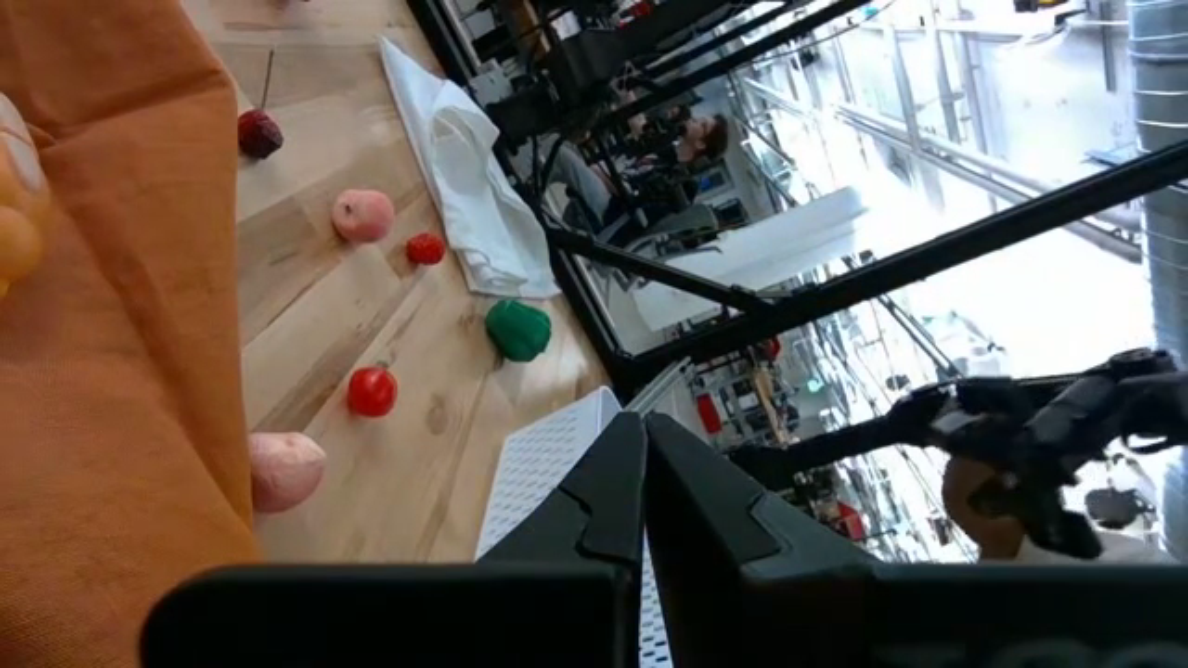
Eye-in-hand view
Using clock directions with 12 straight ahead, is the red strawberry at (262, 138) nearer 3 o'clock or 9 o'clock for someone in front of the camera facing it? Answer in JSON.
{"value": "3 o'clock"}
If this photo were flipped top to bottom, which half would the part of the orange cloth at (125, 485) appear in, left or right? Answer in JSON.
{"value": "left"}
